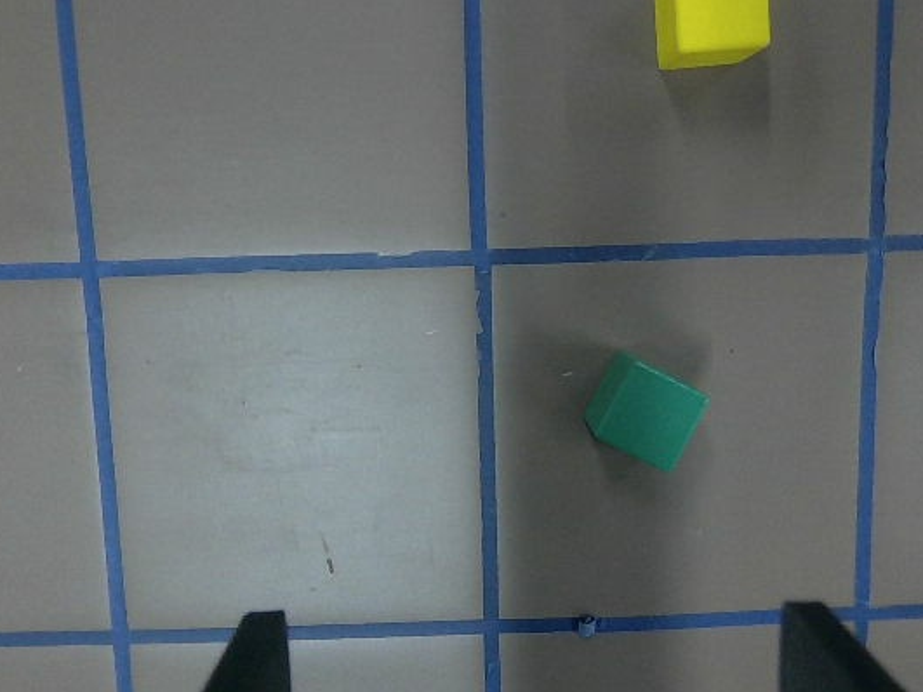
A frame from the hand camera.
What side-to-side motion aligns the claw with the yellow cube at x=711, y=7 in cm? Right 11.6 cm
